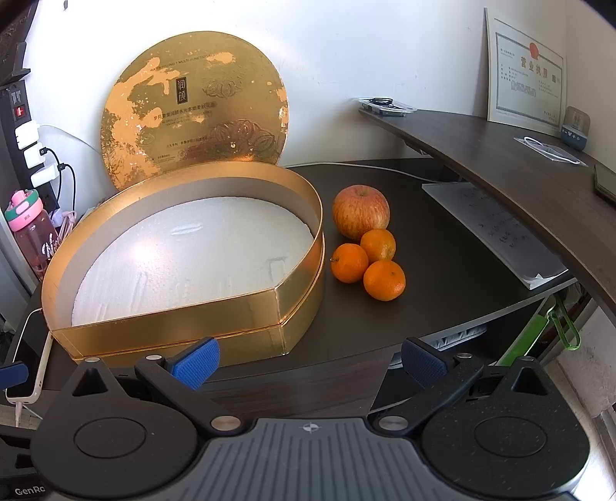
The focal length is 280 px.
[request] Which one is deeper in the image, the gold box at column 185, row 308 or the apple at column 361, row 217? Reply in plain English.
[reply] Out of the apple at column 361, row 217 and the gold box at column 185, row 308, the one further from the camera is the apple.
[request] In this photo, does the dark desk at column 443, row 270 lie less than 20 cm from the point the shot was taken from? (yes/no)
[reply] no
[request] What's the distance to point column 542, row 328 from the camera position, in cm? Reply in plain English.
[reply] Point column 542, row 328 sits 57 cm from the camera.
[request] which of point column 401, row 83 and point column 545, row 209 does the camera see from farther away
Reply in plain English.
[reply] Between point column 401, row 83 and point column 545, row 209, the more distant from the lens is point column 401, row 83.
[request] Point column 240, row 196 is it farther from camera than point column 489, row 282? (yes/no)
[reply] yes
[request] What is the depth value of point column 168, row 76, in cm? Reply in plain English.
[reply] In camera coordinates, point column 168, row 76 has a depth of 36 cm.
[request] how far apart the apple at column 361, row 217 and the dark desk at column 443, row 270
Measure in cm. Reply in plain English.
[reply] The apple at column 361, row 217 and the dark desk at column 443, row 270 sit about 12 cm from each other.
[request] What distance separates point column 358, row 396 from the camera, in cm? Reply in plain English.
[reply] In camera coordinates, point column 358, row 396 has a depth of 34 cm.
